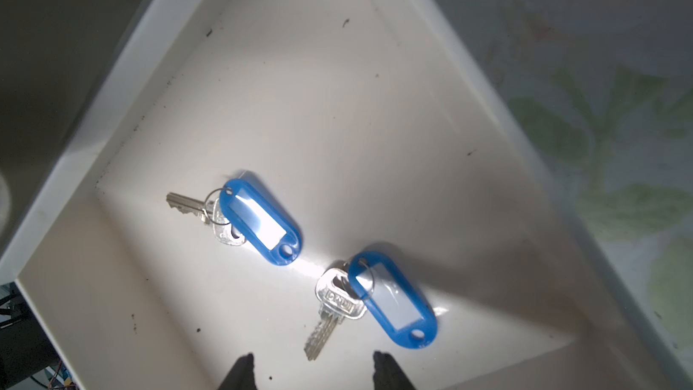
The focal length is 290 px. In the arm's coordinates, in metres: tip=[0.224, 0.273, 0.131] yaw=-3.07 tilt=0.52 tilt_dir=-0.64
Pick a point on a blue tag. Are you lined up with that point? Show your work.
Blue tag: pixel (253, 216)
Going straight down, the gripper lands at: (347, 303)
Offset right in the image ~ -0.045 m
Offset up in the image ~ 0.038 m
Image right, in the arm's axes = (cos(yaw), sin(yaw)) = (cos(-3.07), sin(-3.07)) = (-0.997, -0.072)
Image up, in the arm's axes = (-sin(yaw), cos(yaw)) = (0.072, -0.997)
Move = offset right * image right + offset up * image up = -0.045 * (-0.997, -0.072) + 0.038 * (0.072, -0.997) = (0.048, -0.035) m
Goal = tip + move = (0.224, 0.273) + (0.048, -0.035) = (0.272, 0.238) m
Distance to move = sqrt(0.048**2 + (-0.035)**2) = 0.059 m
Lined up (within 0.02 m)? 0.059 >= 0.02, so no
